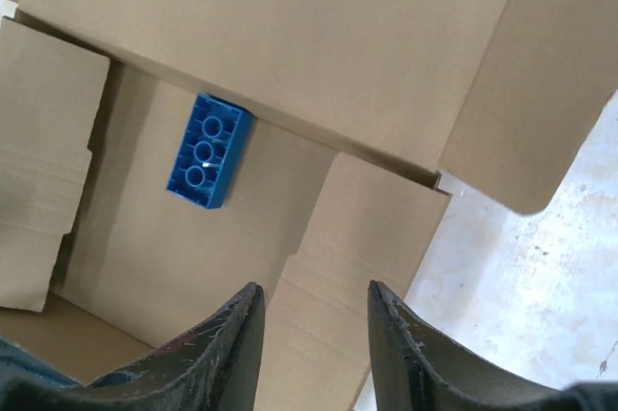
- Which item is closer to the fingertips of the robot's gripper, the box located at <410, 77> or the small blue block located at <220, 122>?
= box
- Across the image, toward the box located at <410, 77>, which way does the cardboard located at <27, 161> need to go? Left or right?
= right
- To get to the box located at <410, 77>, which way along the depth axis does the cardboard located at <27, 161> move, closer to the camera or farther from it?
= closer
- Relative to the cardboard located at <27, 161>, is the box located at <410, 77> up or down in the image?
= up
